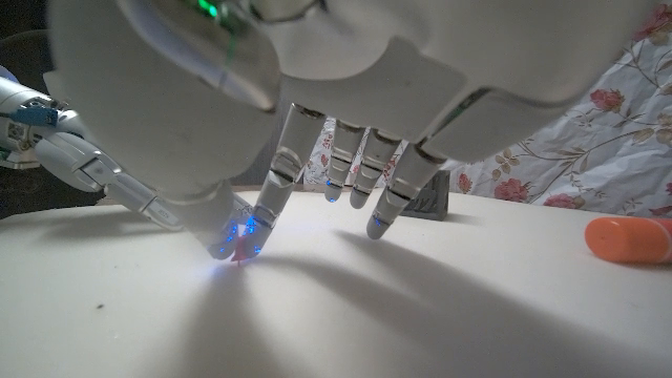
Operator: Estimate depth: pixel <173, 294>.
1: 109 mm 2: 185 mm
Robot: 1: 109 mm
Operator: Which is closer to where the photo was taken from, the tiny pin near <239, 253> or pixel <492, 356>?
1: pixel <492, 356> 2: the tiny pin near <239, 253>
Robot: 1: pixel <492, 356>
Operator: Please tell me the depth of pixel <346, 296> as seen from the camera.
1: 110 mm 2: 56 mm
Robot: 1: 110 mm
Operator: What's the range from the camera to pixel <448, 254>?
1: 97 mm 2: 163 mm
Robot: 2: 163 mm
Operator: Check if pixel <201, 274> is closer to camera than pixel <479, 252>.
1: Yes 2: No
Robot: 1: Yes
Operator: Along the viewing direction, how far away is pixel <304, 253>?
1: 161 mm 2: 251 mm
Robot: 1: 161 mm
